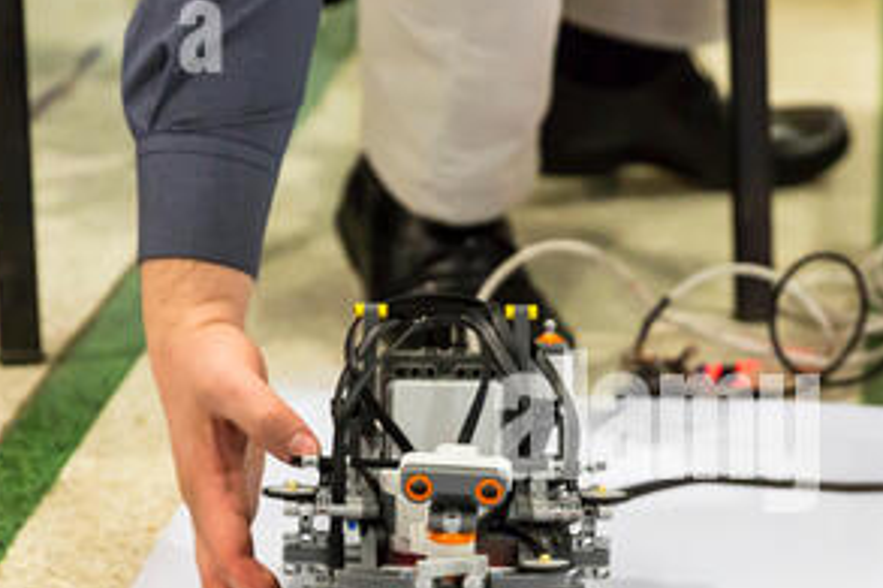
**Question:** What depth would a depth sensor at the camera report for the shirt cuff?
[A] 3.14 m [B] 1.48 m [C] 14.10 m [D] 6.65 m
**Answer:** B

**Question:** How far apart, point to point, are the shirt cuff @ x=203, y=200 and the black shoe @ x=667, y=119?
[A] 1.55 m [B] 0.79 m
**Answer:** B

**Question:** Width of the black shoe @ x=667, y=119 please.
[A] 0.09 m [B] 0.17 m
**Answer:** A

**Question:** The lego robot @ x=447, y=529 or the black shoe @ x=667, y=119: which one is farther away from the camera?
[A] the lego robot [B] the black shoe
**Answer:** B

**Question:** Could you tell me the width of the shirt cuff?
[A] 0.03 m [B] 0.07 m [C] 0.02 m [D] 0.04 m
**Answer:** B

